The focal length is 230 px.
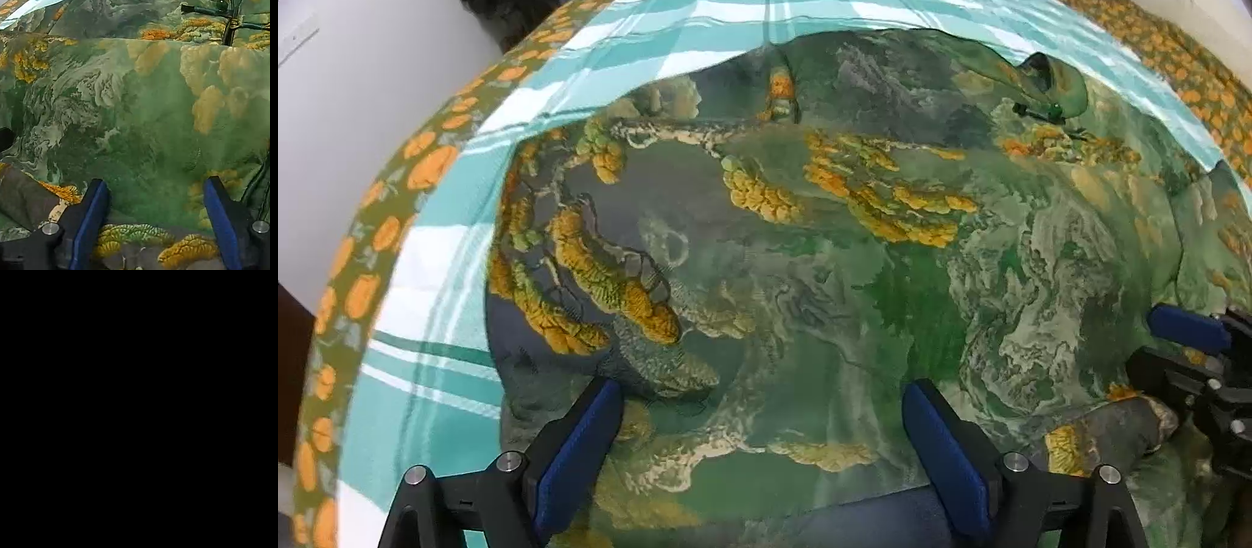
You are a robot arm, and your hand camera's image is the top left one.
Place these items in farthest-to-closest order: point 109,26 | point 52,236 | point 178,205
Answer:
point 109,26 > point 178,205 > point 52,236

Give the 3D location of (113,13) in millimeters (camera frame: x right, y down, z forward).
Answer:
(-23, -120, 205)

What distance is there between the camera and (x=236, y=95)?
97mm

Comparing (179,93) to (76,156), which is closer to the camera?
(179,93)

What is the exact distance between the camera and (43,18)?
0.808 feet

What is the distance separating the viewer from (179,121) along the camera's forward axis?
4.23 inches

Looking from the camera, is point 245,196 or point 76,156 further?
point 76,156

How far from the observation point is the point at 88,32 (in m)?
0.203

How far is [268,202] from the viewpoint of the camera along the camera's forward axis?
84 millimetres

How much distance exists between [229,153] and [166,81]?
0.047m

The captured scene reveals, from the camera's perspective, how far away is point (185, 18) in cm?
16.7

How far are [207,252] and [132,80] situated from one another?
93 millimetres

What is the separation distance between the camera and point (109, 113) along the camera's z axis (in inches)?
4.93

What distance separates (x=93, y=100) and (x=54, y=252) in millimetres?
88

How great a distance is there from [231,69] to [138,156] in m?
0.062

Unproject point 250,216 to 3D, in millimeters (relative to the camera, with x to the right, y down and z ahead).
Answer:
(42, 31, 73)

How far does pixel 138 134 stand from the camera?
0.115 meters

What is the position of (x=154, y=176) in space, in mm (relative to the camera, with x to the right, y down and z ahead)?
(9, 20, 110)

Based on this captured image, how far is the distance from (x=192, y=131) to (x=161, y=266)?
0.061 metres

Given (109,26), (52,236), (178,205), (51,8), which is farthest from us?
(51,8)

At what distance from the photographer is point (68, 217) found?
0.269ft

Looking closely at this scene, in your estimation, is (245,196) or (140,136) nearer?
(245,196)
